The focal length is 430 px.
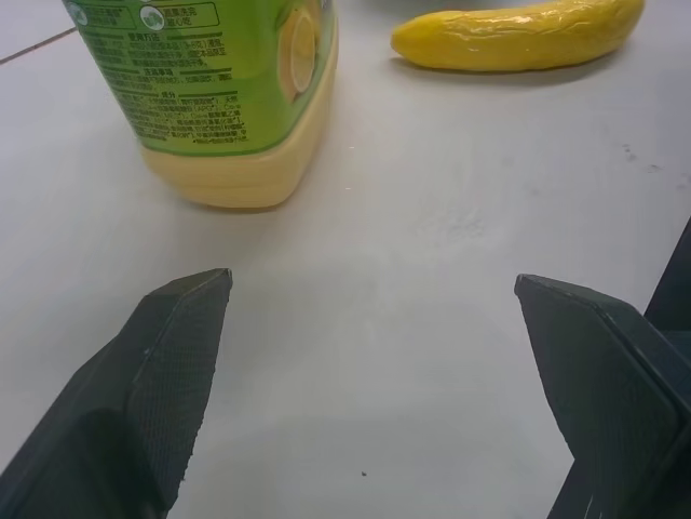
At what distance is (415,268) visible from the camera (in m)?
0.16

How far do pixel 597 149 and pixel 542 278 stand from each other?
0.14 metres

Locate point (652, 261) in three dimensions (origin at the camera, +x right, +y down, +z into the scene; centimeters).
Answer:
(11.6, 0.0, 16.0)

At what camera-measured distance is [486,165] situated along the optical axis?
0.639 feet

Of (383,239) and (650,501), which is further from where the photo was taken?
(383,239)

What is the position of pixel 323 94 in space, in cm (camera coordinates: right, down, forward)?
(-1.0, -7.3, 18.9)

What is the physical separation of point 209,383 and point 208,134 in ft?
0.30

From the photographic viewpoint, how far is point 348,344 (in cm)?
14.7

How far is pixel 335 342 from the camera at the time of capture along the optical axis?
0.15 m

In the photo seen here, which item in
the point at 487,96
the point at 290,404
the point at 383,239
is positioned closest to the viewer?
the point at 290,404

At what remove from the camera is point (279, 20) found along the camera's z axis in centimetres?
13.0

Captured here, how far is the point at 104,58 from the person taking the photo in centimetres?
12.8

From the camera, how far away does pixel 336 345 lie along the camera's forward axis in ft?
0.48

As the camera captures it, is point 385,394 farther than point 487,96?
No

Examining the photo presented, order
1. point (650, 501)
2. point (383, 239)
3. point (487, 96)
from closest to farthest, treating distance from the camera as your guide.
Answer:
point (650, 501), point (383, 239), point (487, 96)

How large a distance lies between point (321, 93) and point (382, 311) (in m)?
0.10

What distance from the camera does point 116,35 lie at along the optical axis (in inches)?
4.66

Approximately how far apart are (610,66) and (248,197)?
209 mm

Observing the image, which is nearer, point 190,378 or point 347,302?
point 190,378

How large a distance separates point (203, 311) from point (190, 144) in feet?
0.29

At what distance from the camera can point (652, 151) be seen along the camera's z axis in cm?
19.3

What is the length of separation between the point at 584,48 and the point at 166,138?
212 mm

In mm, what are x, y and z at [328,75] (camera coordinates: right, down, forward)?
(-8, -84, 194)
